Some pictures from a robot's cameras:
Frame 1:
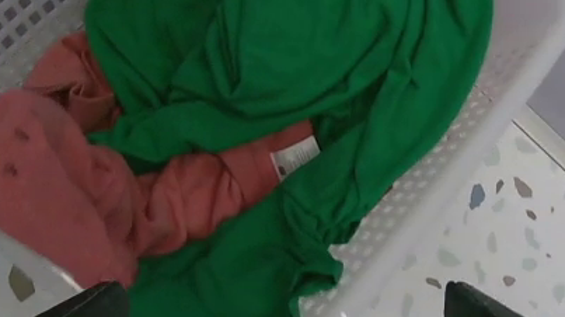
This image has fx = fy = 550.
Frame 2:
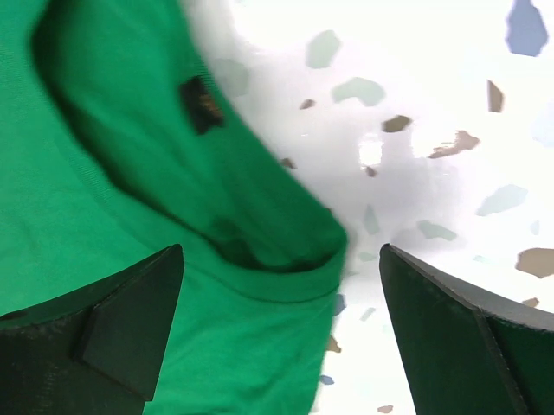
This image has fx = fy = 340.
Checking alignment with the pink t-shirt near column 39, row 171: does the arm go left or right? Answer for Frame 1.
left
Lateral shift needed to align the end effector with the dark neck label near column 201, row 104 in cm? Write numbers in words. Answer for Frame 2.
left: three centimetres
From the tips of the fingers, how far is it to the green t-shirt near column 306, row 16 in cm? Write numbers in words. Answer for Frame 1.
nineteen centimetres
